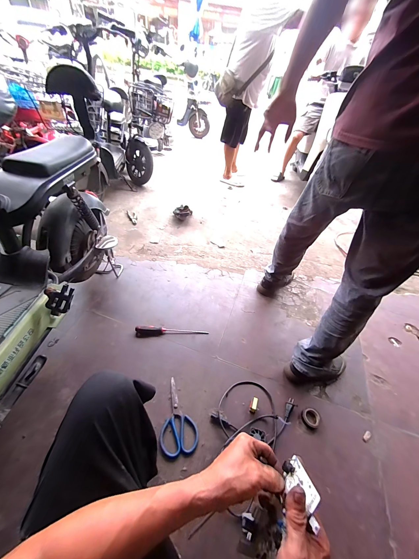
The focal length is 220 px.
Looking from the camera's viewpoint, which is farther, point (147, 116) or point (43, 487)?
point (147, 116)

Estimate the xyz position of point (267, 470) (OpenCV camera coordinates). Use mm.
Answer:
(81, 264, 309)

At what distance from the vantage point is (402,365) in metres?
0.95

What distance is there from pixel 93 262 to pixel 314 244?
147.8cm

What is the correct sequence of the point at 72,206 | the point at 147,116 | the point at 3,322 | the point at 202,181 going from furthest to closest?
1. the point at 202,181
2. the point at 147,116
3. the point at 72,206
4. the point at 3,322

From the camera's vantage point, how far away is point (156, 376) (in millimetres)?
792

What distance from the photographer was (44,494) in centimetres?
31.3

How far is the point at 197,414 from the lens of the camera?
73.3cm

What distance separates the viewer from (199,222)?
170.6 centimetres

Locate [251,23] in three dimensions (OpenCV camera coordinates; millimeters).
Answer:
(278, -1702, 1487)

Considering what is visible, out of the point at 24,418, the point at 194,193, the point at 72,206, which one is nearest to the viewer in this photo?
the point at 24,418

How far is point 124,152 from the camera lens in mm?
2024

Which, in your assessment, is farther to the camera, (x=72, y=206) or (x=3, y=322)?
(x=72, y=206)

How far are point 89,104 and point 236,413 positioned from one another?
179.4cm

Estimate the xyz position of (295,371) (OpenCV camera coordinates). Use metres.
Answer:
(0.327, 0.349, 0.848)

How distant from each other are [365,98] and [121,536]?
0.82m

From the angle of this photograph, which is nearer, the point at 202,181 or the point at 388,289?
the point at 388,289

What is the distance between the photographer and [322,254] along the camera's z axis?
5.159 ft

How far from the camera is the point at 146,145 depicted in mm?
1945

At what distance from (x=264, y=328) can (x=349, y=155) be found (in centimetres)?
71.1

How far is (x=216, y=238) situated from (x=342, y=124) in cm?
106.5

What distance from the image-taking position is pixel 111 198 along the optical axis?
182.5cm

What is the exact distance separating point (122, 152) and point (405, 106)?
2119 mm
